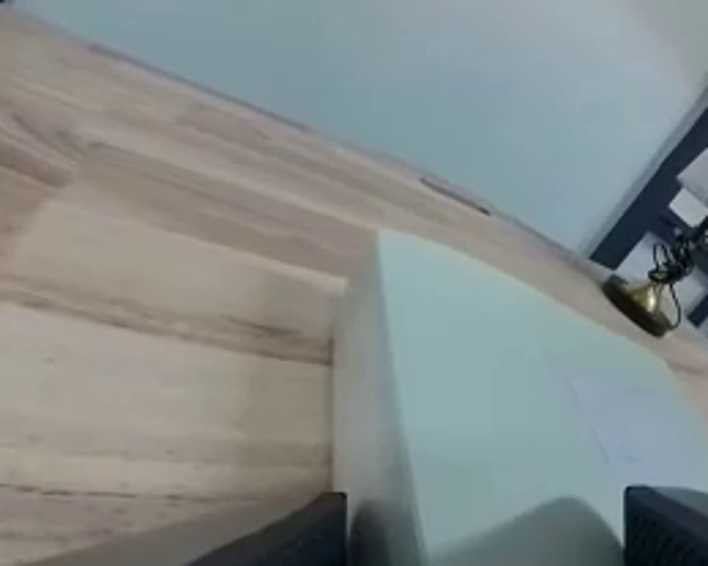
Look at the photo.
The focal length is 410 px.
Would you say point (195, 239) lies more than 10 centimetres from where the camera is?
A) No
B) Yes

B)

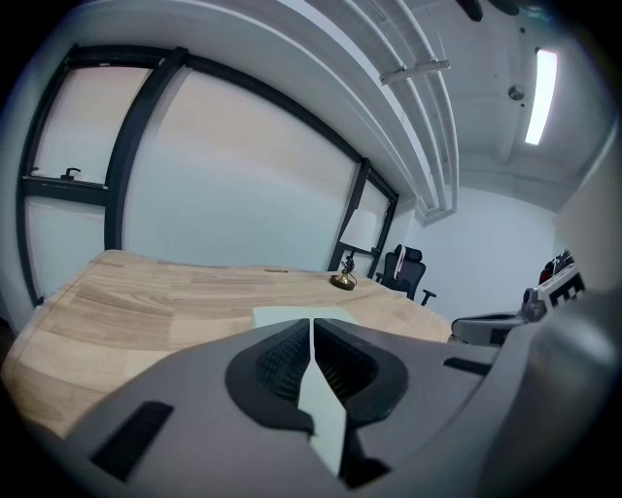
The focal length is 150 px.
Would you say point (377, 148) lies more than 60 centimetres from where the camera is?
A) No
B) Yes

B)

